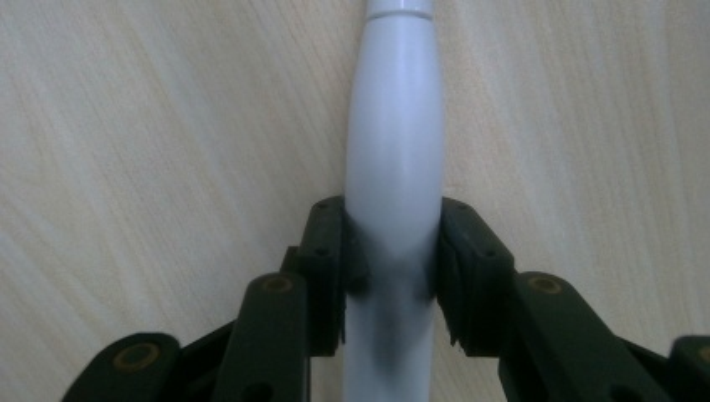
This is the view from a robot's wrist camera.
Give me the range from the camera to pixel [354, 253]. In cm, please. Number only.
8.6
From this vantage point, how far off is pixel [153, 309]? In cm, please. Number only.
11.9
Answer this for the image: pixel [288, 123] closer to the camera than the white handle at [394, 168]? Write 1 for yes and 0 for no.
0
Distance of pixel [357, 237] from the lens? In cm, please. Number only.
8.6
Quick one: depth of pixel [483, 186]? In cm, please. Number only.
11.2
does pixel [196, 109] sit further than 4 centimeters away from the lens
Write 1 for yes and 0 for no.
1
